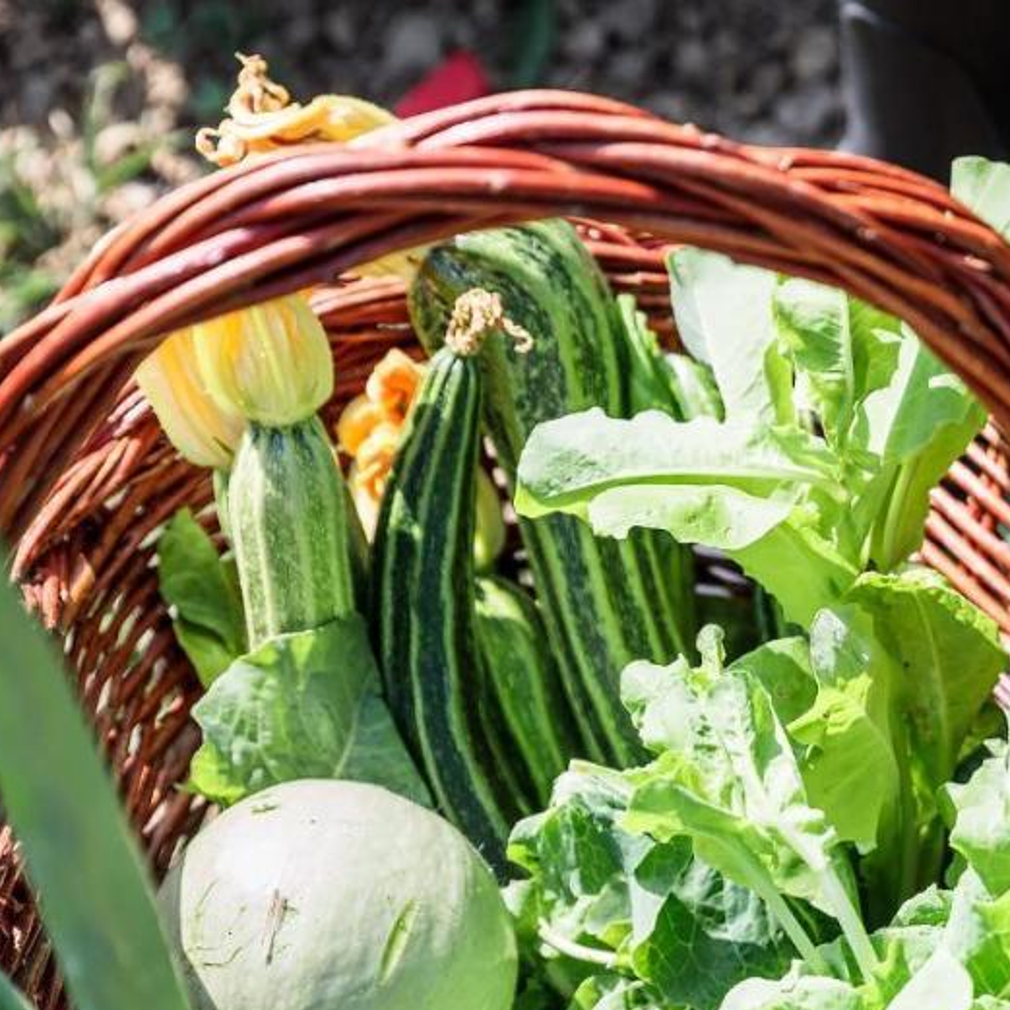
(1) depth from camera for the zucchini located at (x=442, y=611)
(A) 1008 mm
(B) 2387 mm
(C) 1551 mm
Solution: (A) 1008 mm
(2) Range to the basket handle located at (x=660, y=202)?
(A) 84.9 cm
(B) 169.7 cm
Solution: (A) 84.9 cm
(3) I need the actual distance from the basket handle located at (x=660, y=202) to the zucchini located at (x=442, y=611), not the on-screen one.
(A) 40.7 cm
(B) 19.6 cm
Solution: (B) 19.6 cm
